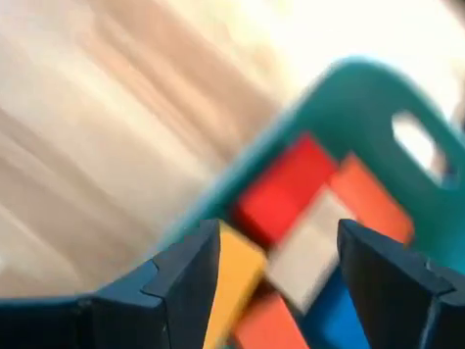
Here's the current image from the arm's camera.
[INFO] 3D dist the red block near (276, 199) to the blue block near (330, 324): 7.2 centimeters
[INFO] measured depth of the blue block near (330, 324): 16.8 centimeters
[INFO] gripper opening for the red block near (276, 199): 2.9 centimeters
